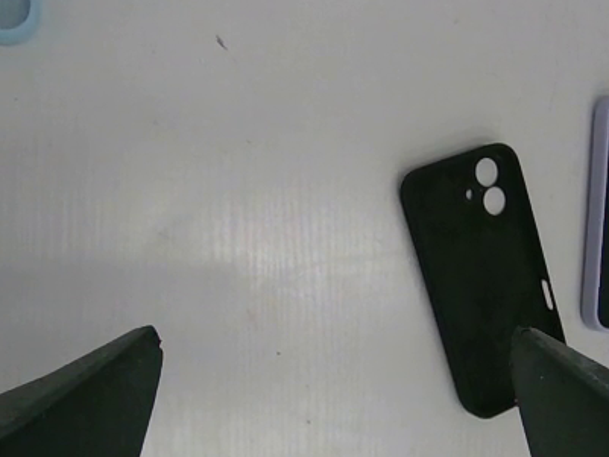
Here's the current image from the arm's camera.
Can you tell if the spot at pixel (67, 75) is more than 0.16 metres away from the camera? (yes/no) Yes.
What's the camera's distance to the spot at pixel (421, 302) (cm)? 32.9 centimetres.
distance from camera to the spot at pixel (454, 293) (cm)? 32.9 centimetres.
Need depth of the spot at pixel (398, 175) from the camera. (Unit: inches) 12.8 inches.
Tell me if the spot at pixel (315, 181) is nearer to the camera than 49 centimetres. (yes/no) Yes.
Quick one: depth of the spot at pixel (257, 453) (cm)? 30.0 centimetres.
